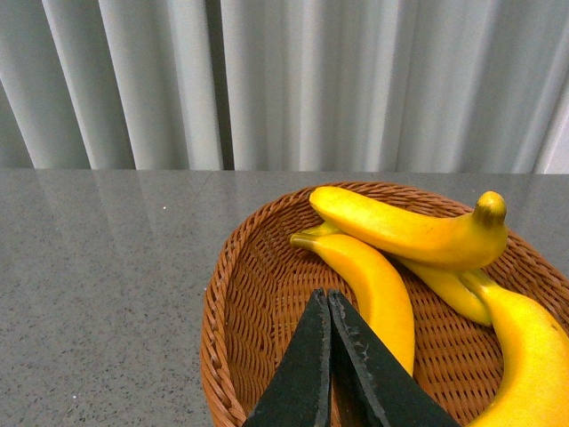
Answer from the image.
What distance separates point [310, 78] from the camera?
Depth: 21.5 inches.

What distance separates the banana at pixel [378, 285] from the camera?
Depth: 11.0 inches.

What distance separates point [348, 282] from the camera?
Depth: 12.6 inches.

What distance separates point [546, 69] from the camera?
Depth: 21.3 inches.

